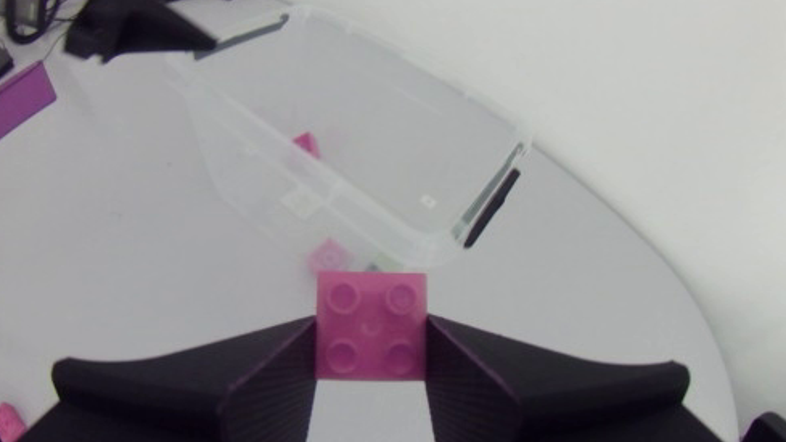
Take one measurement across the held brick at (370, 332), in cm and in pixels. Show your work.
Actual span ≈ 3.0 cm
Endpoints: (369, 379), (372, 271)
Apparent span = √((372 - 369)² + (379 - 271)²) = 108 px
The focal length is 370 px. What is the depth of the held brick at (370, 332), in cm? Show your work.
Distance = focal length · actual span / apparent span = 370 · 3.0 / 108 = 10.3 cm
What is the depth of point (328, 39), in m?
0.352
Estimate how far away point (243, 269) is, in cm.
34.5
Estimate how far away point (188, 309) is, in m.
0.307
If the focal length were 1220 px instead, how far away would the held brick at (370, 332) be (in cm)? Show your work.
Distance = focal length · actual span / apparent span = 1220 · 3.0 / 108 = 33.9 cm
